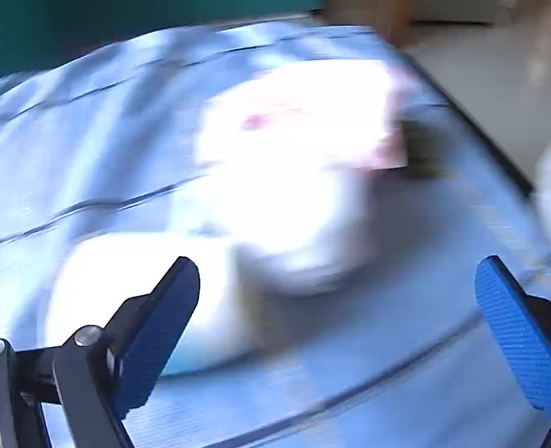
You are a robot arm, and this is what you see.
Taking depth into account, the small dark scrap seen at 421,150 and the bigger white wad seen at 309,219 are 145 mm apart.
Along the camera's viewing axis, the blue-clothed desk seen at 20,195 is 241 mm out.
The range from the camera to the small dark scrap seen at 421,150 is 249 mm.
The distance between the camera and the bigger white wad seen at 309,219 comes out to 148 mm.
